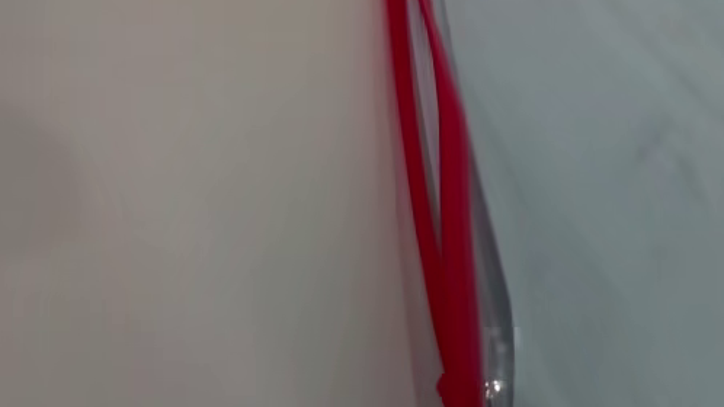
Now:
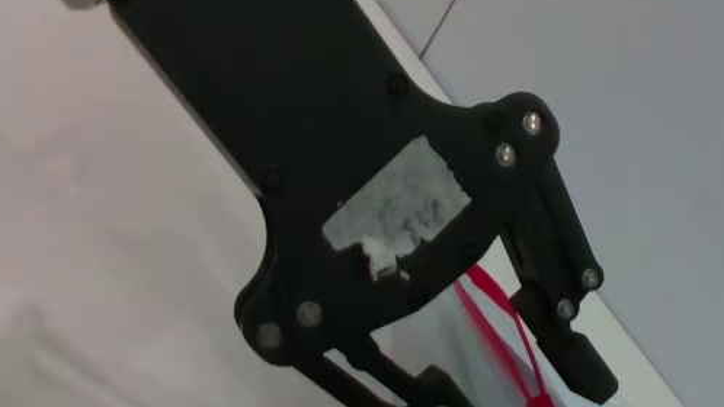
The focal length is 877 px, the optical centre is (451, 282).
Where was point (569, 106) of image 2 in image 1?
out of view
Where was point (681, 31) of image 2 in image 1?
out of view
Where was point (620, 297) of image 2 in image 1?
out of view
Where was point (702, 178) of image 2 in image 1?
out of view
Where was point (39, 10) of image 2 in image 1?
out of view
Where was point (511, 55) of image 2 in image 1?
out of view
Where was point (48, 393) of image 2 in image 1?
out of view
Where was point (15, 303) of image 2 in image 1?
out of view
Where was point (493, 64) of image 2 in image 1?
out of view
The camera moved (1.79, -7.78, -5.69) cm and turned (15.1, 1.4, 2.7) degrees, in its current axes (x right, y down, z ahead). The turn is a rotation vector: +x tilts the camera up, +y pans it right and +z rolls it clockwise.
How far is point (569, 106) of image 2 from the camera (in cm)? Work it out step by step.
In image 1: out of view, so can't triangulate
Depth ≈ 50.6 cm
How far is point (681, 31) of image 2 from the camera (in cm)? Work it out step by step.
In image 1: out of view, so can't triangulate
Depth ≈ 44.3 cm
